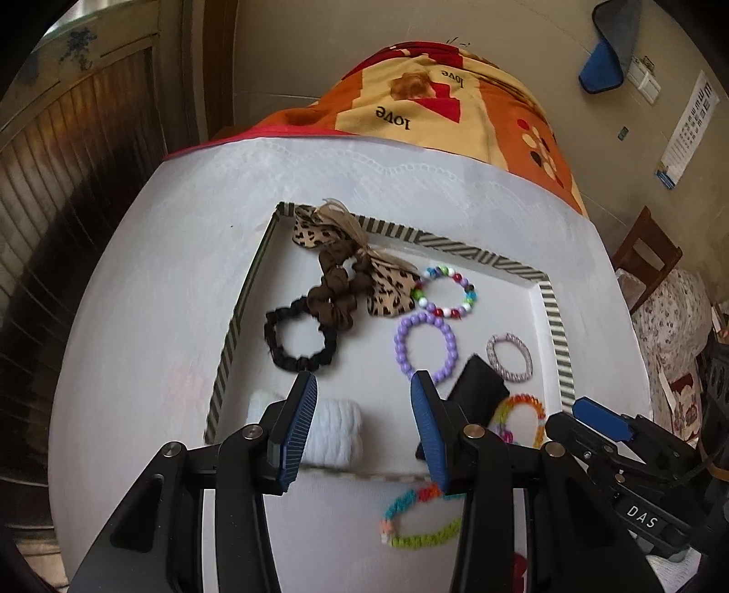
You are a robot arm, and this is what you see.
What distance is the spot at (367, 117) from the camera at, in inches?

12.6 in

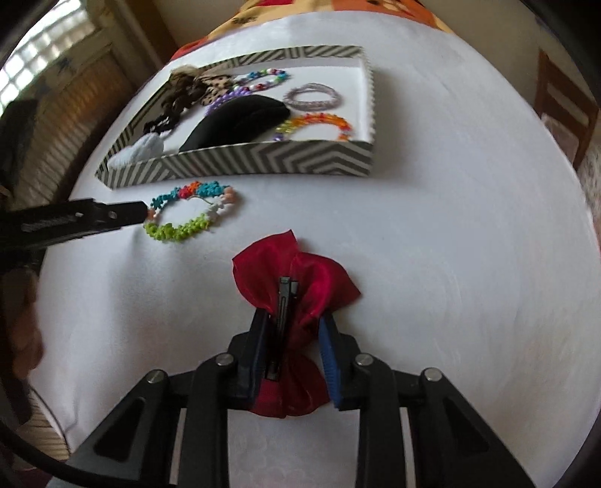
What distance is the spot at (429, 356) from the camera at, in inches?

4.3 in

